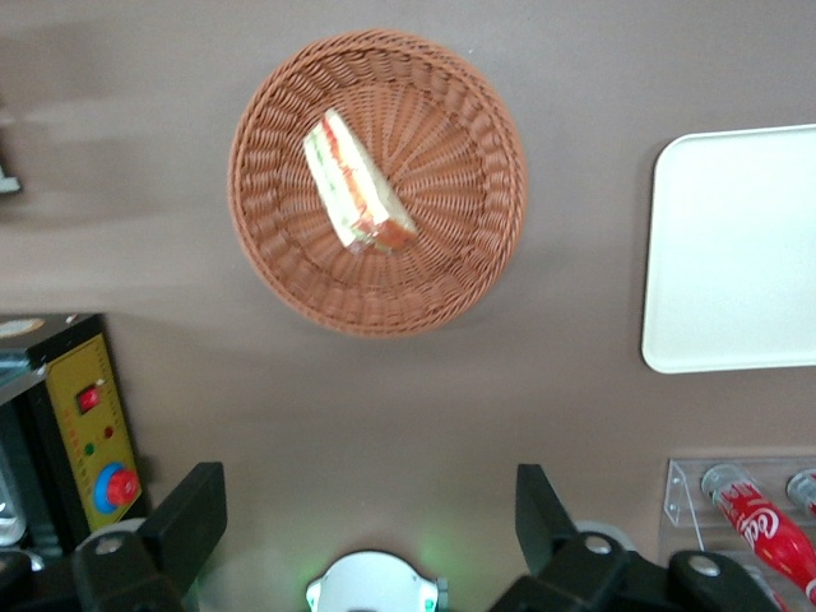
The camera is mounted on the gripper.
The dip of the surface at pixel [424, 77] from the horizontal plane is 64°.
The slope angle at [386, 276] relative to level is 4°.
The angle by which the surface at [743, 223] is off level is 0°.
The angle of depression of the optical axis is 72°.
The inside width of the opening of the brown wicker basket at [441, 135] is 0.277 meters.
